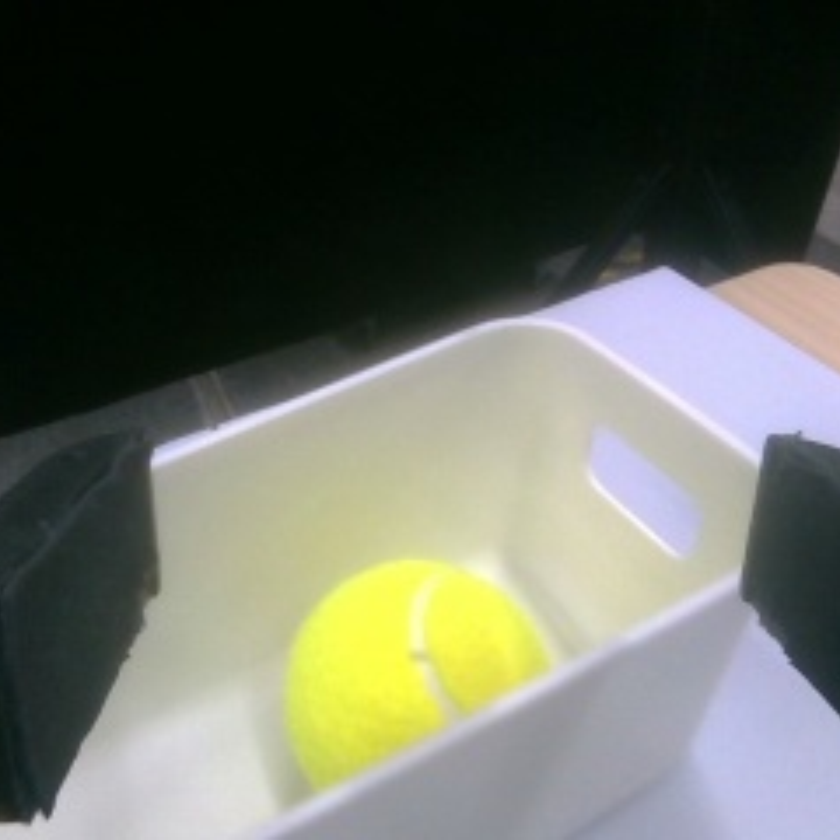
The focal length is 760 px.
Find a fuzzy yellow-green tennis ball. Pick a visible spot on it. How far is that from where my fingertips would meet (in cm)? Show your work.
Where the fingertips would meet: pixel (440, 464), depth ≈ 11.2 cm
Fuzzy yellow-green tennis ball: pixel (421, 642), depth ≈ 17.5 cm
Forward = object depth - fingertip depth = 17.5 - 11.2 = 6.3 cm
Right of the fingertips ≈ 0.1 cm
Down from the fingertips ≈ 4.5 cm
Distance = √(forward² + right² + down²) = √(6.3² + 0.1² + 4.5²) = 7.7 cm
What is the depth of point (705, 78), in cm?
118.9
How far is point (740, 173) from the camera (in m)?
1.248
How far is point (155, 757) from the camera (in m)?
0.230
